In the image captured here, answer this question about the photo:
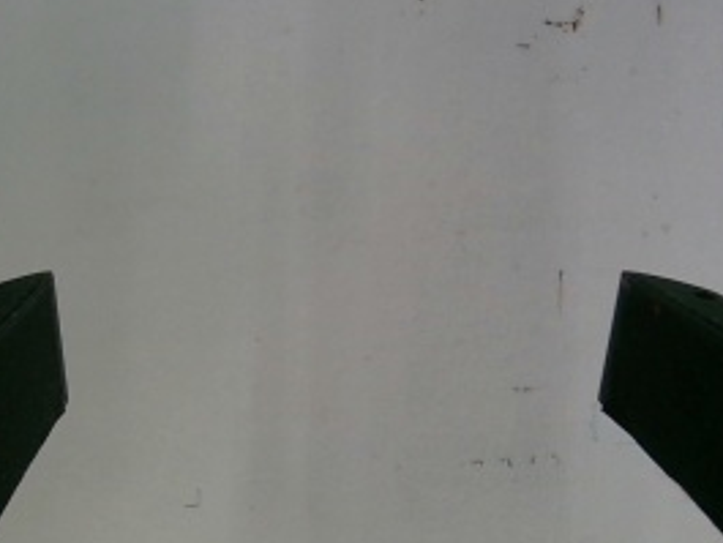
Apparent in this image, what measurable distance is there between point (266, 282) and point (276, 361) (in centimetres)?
2.9

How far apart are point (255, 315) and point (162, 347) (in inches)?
1.42

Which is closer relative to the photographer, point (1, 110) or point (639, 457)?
point (1, 110)

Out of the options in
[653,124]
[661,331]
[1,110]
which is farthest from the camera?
[653,124]

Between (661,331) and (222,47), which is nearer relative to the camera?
(661,331)

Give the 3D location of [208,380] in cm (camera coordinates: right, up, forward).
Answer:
(-5.6, -4.0, 21.3)

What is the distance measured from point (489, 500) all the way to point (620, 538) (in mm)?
52

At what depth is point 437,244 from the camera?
22.3 centimetres

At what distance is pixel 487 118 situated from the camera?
0.224 metres

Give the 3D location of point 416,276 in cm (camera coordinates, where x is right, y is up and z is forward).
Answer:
(1.9, -0.2, 22.3)

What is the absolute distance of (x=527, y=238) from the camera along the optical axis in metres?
0.228

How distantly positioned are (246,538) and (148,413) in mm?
59

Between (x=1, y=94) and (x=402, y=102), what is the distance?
14.6 centimetres

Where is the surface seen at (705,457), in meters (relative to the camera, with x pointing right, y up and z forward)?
(0.045, -0.024, 0.086)

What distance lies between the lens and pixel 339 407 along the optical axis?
0.221 m

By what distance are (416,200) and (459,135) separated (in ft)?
0.094

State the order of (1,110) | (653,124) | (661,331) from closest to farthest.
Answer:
(661,331) → (1,110) → (653,124)

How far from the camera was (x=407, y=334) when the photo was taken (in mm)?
223

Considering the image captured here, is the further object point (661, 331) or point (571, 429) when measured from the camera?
point (571, 429)

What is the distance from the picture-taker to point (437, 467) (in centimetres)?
22.7

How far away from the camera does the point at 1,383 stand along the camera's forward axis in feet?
0.233

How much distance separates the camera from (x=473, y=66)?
222mm

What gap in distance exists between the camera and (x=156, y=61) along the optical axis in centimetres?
20.5
